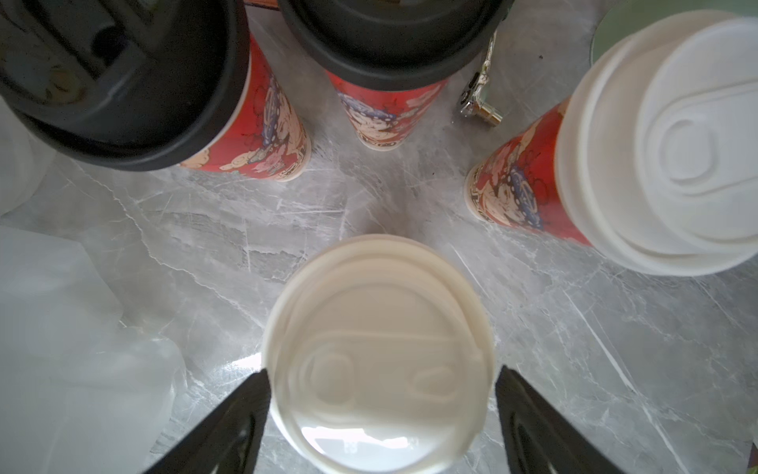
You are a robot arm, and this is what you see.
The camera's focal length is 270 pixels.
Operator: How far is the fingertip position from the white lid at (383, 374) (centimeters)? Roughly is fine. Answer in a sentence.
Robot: The distance separating the white lid at (383, 374) from the fingertips is 1 cm.
